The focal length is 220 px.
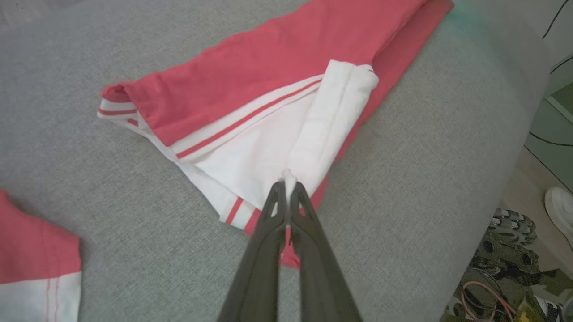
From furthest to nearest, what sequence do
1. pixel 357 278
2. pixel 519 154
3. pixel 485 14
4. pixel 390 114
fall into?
pixel 485 14
pixel 519 154
pixel 390 114
pixel 357 278

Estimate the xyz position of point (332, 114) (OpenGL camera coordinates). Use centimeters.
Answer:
(3.0, 3.7, -14.2)

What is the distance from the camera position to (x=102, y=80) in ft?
0.574

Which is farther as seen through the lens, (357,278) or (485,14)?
(485,14)

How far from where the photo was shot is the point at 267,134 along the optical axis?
0.508ft

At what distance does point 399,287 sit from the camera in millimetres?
169

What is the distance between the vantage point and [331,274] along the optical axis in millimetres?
62

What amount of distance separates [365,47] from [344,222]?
166 millimetres

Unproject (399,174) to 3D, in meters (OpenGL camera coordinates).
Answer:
(0.103, -0.003, -0.197)

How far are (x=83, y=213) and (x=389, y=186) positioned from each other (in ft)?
0.751

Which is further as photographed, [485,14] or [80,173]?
[485,14]

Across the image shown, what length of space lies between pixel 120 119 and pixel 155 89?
3.6cm

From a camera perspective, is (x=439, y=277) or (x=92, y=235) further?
(x=439, y=277)

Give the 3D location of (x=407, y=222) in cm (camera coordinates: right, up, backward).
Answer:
(10.4, -4.5, -18.6)

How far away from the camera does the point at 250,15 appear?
227mm

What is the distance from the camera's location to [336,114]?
14.2cm

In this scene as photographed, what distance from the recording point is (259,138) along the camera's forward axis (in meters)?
0.154

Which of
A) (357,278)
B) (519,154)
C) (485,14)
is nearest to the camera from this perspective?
(357,278)

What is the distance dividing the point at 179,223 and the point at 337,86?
144mm

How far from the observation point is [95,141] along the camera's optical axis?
0.510ft

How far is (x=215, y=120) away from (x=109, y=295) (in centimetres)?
12.9

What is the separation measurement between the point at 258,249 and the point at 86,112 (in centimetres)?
18.7

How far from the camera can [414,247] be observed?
0.182 m
